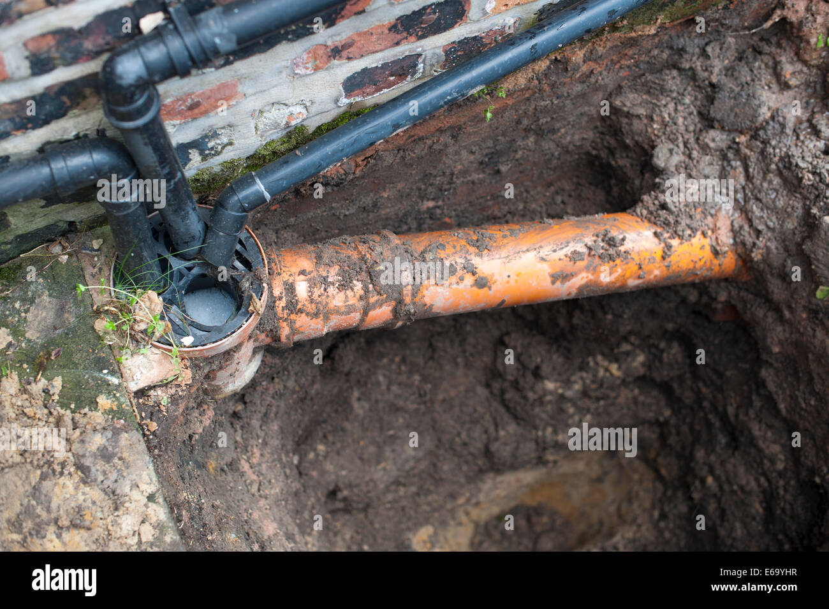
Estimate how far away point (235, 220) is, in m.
0.91
